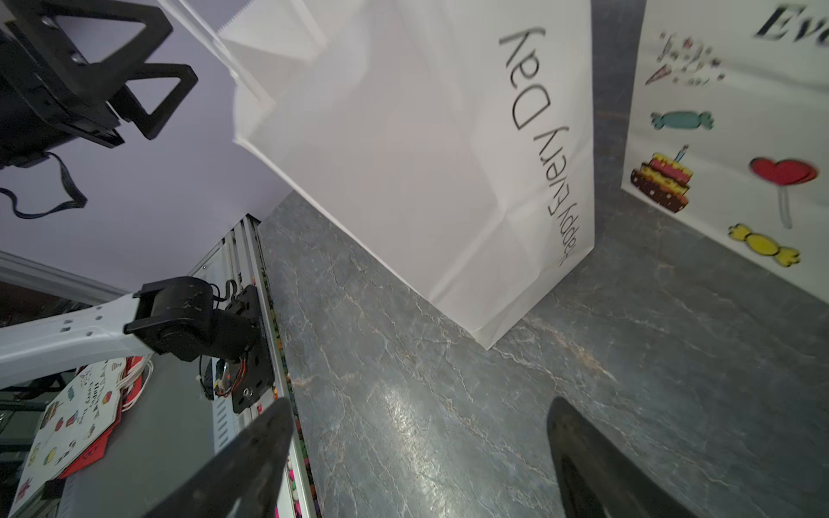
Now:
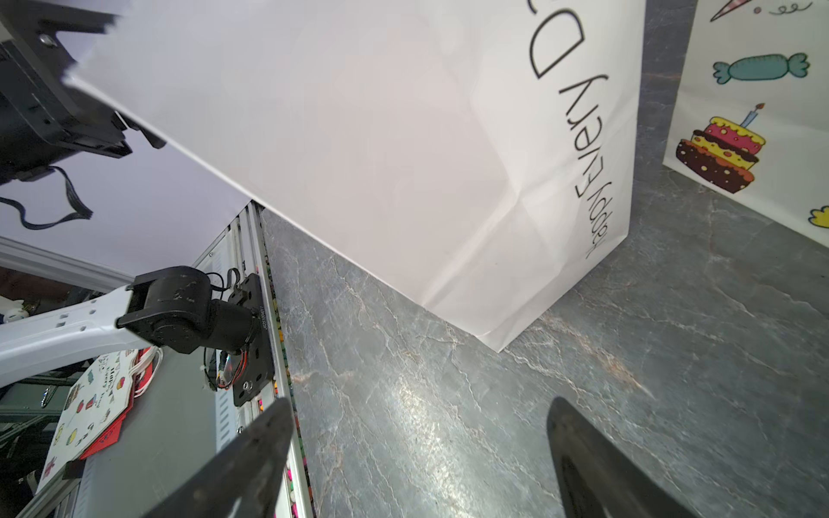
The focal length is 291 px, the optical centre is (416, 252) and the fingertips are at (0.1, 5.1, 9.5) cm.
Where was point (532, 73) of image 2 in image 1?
[514, 126]
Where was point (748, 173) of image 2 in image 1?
[683, 198]
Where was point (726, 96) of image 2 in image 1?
[662, 138]
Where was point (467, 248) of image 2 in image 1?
[466, 255]
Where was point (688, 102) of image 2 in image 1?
[635, 140]
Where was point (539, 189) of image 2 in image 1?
[520, 209]
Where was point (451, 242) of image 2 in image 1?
[455, 250]
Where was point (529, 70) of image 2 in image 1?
[512, 124]
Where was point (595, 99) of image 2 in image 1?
[560, 143]
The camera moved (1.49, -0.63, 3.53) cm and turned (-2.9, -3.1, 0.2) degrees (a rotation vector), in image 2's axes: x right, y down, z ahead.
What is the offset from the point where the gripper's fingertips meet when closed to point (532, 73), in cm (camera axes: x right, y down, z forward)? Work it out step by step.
Same point in image 1: (514, 126)
Lens distortion: small
Corrected for the turn = (514, 126) rotated by (2.9, 3.1, -0.2) degrees = (534, 105)
Shift in y = 105 - 73 = 32 px
Pixels from centre = 105 - 252 = -147 px
Depth = (focal length * move down - pixels from centre * move ahead) / shift = (291 * (-0.63) - (-147) * 3.53) / 32 = (-183.33 - (-518.91)) / 32 = 335.58 / 32 = 10.5 cm
Right of the camera ~ 4.2 cm
Down from the camera ~ -6.0 cm
Offset = (right, down, depth) - fingertips = (4.2, -6.0, 10.5) - (0.1, 5.1, 9.5) = (4.1, -11.1, 1.0) cm
Is that point where the fingertips would close? no
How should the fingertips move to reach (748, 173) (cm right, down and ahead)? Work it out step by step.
Same point in image 1: (683, 198)
Lens distortion: small
Corrected for the turn = (683, 198) rotated by (2.9, 3.1, -0.2) degrees = (717, 178)
Shift in x = 717 - 748 = -31 px
Pixels from centre = 717 - 416 = 301 px
Depth = (focal length * move right - pixels from centre * move ahead) / shift = (291 * 1.49 - 301 * 3.53) / (-31) = (433.59 - 1062.53) / (-31) = -628.94 / (-31) = 20.3 cm
Right of the camera ~ 23.3 cm
Down from the camera ~ -5.1 cm
Offset = (right, down, depth) - fingertips = (23.3, -5.1, 20.3) - (0.1, 5.1, 9.5) = (23.2, -10.2, 10.8) cm
Is that point where the fingertips would close? no
